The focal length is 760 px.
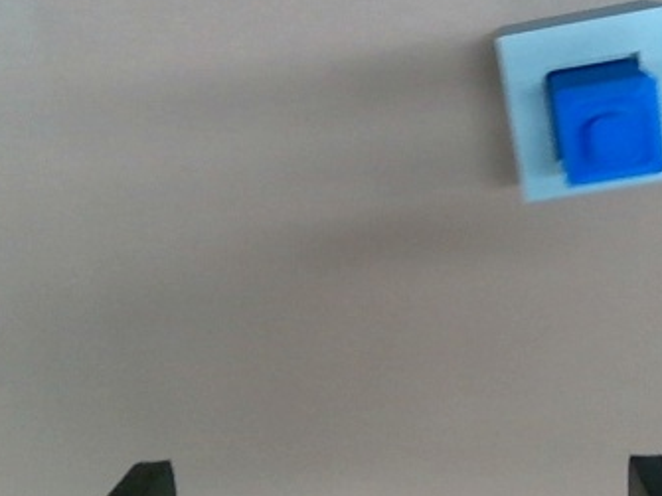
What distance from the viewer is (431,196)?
0.494 meters

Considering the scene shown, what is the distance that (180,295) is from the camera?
558 millimetres

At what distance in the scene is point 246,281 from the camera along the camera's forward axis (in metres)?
0.543

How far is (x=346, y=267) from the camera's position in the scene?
0.523m

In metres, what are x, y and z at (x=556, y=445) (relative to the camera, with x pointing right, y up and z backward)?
(0.160, -0.141, -0.534)

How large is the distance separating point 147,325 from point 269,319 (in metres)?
0.089

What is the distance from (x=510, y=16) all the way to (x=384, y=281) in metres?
0.194

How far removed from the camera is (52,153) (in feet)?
1.781

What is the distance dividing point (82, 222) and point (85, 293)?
52 millimetres

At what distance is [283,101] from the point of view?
19.50 inches

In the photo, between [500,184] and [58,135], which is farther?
[58,135]

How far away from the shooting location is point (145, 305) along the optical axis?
56.6 cm

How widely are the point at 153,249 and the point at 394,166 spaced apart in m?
0.179

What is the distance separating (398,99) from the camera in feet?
1.568

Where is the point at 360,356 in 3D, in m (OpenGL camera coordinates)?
(0.022, -0.075, -0.543)

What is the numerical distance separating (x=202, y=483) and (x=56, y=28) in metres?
0.341

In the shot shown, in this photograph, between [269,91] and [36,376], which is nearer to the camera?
[269,91]

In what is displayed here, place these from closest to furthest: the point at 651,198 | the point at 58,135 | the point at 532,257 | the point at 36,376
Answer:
the point at 651,198 → the point at 532,257 → the point at 58,135 → the point at 36,376

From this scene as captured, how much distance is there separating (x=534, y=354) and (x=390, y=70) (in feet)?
0.708

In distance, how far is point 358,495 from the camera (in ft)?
1.910

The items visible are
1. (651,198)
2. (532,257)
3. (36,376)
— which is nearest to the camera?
(651,198)

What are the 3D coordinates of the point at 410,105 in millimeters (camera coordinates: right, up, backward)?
(50, 90, -478)

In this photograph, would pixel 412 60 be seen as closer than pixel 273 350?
Yes
